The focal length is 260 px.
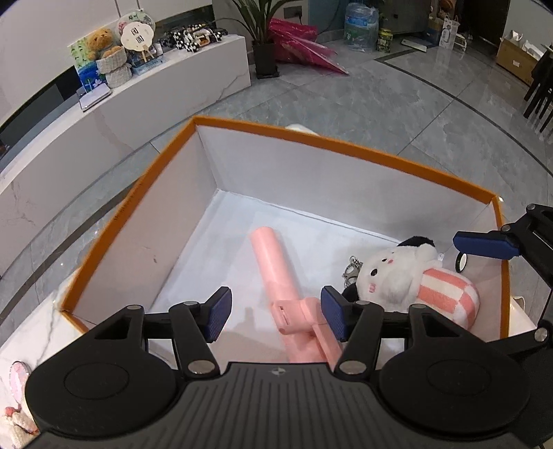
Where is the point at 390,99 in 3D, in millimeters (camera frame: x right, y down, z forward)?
(592, -700, 1140)

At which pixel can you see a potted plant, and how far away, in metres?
[264,58], 1.194 metres

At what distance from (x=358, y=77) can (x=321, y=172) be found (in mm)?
1428

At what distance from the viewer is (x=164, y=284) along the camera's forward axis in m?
0.253

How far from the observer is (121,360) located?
55 mm

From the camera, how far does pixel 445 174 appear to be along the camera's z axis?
16.8 cm

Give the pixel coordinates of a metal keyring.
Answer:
(351, 267)

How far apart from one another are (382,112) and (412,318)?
124.0 cm

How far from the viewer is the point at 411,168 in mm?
179

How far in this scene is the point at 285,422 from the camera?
1.66 inches

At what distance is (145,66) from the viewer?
850 mm

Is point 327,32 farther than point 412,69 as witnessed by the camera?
Yes

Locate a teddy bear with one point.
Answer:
(100, 41)

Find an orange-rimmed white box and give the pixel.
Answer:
(345, 141)

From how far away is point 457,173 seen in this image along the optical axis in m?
0.852

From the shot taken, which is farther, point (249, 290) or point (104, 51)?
point (104, 51)

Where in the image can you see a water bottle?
(361, 25)

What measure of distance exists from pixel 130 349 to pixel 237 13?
1.624 m

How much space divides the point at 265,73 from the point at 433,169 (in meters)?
1.410

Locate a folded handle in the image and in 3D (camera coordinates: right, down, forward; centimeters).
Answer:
(272, 266), at (-0.5, 3.1, 23.6)

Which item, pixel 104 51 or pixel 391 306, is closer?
pixel 391 306

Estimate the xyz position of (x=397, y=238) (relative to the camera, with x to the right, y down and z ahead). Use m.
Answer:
(0.130, 0.007, 0.260)

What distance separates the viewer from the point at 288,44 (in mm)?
1179
